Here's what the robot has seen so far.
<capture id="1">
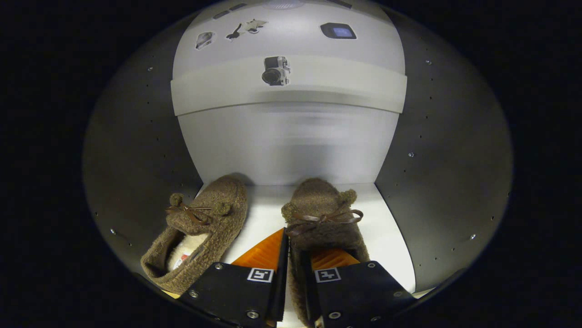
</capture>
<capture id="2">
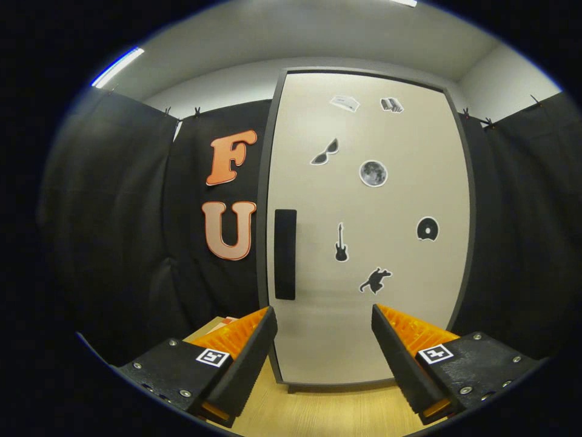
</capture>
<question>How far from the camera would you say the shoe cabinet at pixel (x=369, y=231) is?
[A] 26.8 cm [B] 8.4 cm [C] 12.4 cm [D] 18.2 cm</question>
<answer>A</answer>
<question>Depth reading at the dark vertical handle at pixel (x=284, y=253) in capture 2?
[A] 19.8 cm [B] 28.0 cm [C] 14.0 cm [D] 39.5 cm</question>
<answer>B</answer>
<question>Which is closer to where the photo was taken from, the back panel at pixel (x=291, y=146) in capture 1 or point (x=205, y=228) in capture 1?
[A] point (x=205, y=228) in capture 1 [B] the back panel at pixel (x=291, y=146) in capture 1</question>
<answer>A</answer>
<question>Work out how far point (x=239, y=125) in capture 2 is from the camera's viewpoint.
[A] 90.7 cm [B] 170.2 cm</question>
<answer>A</answer>
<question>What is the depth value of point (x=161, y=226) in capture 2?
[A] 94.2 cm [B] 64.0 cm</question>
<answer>A</answer>
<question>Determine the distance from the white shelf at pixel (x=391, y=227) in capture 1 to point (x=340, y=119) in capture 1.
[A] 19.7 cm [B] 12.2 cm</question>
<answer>A</answer>
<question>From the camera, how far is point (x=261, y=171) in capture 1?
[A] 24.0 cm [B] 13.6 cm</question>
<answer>A</answer>
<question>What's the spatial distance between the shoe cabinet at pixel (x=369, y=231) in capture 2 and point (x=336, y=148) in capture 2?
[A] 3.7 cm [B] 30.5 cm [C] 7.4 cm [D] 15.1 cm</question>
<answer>D</answer>
